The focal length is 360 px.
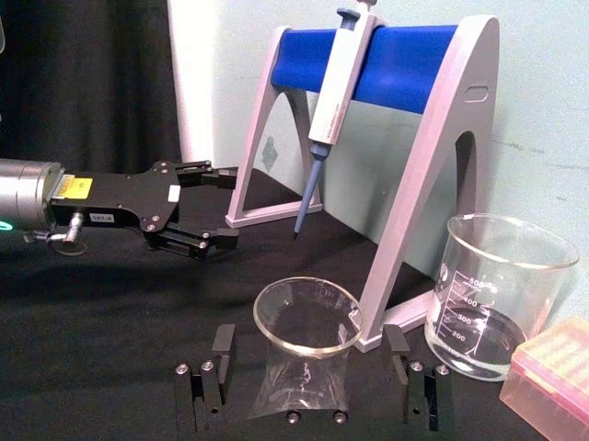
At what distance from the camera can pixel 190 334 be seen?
33.5cm

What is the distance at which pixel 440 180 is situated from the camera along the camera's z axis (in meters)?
0.408

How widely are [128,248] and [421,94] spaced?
0.385 m

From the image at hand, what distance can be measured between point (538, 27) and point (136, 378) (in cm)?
43.8

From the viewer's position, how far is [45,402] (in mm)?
265

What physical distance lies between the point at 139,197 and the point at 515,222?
1.076ft

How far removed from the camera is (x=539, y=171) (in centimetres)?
31.9

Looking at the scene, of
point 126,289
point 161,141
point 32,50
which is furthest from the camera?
point 161,141

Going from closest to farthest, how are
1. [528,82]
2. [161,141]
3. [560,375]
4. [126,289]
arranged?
[560,375] < [528,82] < [126,289] < [161,141]

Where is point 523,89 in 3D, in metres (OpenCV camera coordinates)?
(0.205, -0.116, 0.318)

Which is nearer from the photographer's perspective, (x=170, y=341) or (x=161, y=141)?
(x=170, y=341)

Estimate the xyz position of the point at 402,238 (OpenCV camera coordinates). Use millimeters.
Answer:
(89, 14, 292)

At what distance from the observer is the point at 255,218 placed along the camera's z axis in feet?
1.796

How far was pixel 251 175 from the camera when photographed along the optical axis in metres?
0.770

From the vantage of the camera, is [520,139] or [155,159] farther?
[155,159]

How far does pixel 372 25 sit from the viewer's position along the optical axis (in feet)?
1.061

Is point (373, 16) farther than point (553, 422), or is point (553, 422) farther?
point (373, 16)

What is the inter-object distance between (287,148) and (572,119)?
0.476 metres

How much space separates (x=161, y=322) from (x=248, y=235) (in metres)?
0.195

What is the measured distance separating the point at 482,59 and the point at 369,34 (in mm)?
107

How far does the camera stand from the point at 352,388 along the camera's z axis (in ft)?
0.955

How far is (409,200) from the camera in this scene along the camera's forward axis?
0.286 meters

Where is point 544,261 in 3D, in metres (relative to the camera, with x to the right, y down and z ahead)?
(0.204, 0.033, 0.291)
